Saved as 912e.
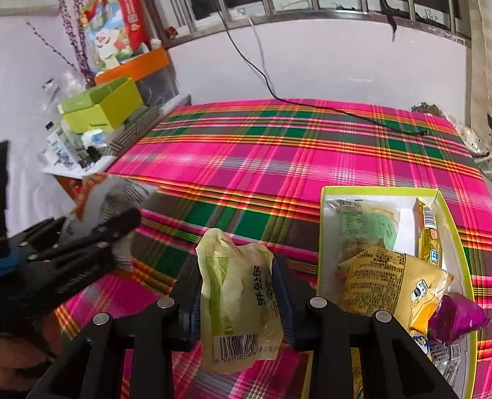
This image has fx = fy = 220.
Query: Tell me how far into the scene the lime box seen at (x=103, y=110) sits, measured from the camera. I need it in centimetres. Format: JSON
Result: {"value_cm": 45.5}
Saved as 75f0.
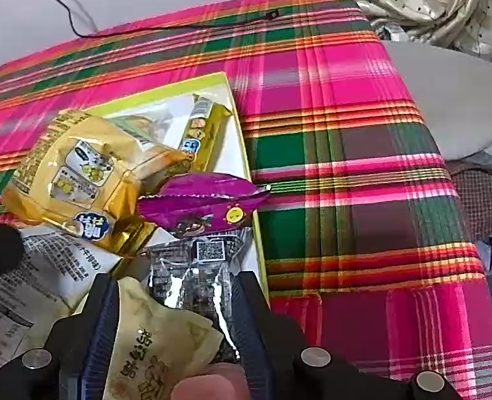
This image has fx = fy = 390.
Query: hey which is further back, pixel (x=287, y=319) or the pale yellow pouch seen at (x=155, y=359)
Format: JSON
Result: {"value": "pale yellow pouch seen at (x=155, y=359)"}
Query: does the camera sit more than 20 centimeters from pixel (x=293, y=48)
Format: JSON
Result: {"value": true}
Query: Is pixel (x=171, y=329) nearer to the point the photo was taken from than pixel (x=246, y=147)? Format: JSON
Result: {"value": true}
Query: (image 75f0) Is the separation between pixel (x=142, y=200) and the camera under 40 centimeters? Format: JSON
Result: {"value": true}
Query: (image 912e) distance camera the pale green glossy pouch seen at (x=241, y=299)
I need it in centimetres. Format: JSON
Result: {"value_cm": 9.4}
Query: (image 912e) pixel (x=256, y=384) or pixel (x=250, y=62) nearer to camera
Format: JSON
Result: {"value": "pixel (x=256, y=384)"}
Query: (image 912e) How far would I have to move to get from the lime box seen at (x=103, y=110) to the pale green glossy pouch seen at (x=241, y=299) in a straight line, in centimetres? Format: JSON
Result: {"value_cm": 58.7}
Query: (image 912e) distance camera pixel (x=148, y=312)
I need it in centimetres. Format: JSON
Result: {"value_cm": 6.8}
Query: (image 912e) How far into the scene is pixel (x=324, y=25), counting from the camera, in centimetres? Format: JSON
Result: {"value_cm": 43.6}
